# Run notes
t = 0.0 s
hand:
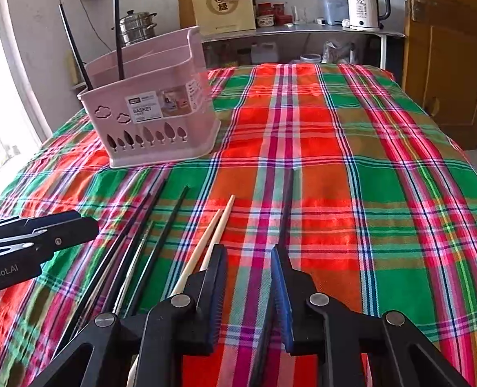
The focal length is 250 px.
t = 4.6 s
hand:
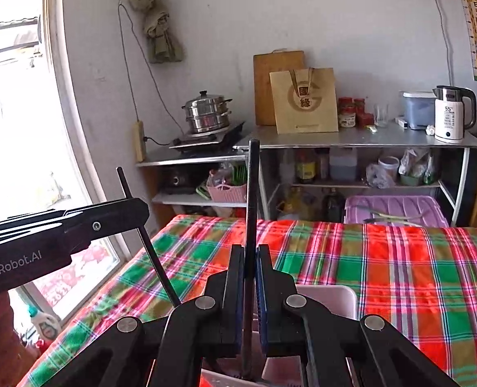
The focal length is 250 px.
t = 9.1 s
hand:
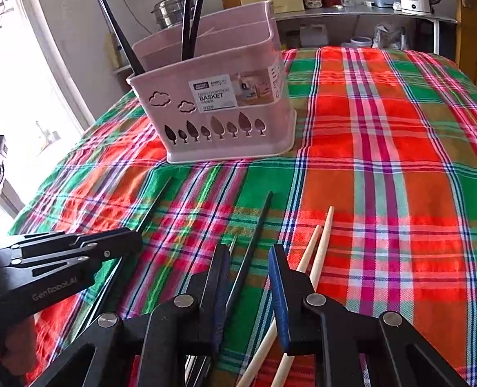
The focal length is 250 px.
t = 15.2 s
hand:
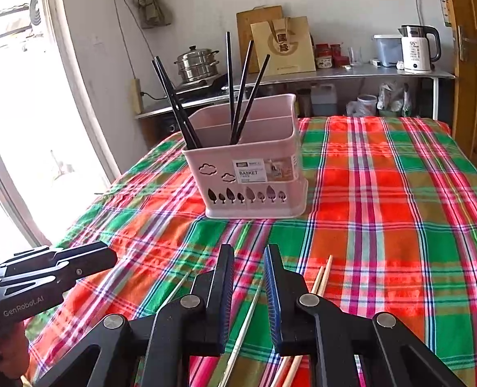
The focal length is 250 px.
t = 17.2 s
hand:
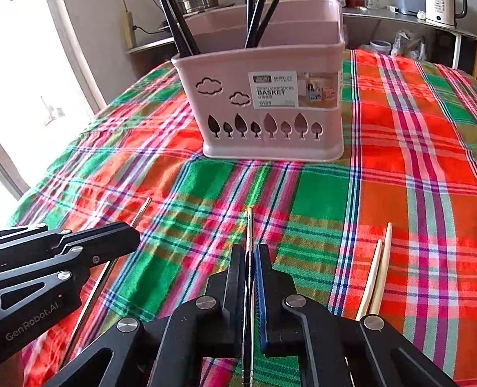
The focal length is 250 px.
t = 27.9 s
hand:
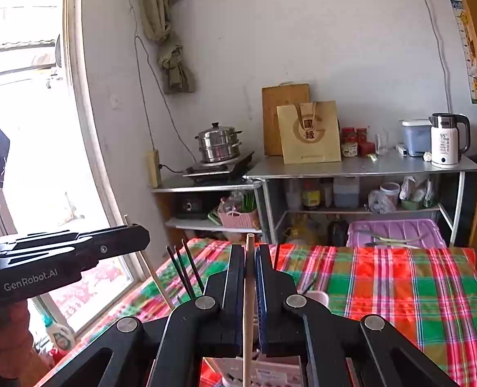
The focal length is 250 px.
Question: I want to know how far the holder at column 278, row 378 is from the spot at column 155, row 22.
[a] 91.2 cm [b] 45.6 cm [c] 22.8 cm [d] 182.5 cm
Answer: d

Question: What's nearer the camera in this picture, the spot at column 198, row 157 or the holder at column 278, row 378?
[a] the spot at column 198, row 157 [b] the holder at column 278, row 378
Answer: b

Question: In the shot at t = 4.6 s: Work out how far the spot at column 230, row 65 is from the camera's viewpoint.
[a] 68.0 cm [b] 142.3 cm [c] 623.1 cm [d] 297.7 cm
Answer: b

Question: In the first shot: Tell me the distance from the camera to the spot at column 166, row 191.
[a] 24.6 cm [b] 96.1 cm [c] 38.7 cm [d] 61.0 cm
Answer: a

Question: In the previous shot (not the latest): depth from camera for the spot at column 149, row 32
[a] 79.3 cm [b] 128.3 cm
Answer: b

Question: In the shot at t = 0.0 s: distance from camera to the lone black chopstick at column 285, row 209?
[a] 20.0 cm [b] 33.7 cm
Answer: a

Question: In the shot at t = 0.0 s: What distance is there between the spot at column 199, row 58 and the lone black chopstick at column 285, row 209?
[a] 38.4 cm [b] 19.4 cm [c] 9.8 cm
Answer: b

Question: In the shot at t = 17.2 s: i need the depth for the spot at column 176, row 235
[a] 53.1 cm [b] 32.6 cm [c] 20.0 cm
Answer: c

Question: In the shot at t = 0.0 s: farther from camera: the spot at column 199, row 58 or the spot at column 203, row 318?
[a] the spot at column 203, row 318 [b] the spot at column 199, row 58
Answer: b

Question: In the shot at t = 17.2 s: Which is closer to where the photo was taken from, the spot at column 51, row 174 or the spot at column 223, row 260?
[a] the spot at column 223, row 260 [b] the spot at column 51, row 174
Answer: a

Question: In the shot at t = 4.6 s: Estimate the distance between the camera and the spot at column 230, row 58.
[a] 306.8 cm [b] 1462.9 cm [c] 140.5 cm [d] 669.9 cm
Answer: c

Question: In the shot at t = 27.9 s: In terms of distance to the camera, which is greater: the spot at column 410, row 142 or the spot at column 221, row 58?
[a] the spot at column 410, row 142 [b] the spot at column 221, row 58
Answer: b

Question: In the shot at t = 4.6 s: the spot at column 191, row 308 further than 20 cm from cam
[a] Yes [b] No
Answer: b

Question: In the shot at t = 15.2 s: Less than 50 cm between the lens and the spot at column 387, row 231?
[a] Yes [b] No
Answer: a

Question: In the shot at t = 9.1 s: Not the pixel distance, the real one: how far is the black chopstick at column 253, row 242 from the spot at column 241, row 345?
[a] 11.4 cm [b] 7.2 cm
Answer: b

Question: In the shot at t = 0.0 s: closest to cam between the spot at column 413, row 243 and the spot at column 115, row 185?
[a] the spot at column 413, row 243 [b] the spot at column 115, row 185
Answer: a

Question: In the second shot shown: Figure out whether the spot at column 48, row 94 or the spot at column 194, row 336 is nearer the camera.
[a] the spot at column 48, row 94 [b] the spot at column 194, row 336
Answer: b

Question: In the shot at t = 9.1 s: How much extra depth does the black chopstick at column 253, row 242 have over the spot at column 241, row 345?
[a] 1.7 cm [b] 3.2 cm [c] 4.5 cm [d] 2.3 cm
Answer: c

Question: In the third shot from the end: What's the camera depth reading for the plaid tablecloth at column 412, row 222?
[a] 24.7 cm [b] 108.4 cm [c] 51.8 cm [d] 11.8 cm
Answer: a

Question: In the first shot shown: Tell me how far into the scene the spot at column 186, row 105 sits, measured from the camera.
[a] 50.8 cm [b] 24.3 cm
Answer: b

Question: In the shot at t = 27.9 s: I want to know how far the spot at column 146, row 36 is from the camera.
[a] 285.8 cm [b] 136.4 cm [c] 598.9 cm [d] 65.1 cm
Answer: b

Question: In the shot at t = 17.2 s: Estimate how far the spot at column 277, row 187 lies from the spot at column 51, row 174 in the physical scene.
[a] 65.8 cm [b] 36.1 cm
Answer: b

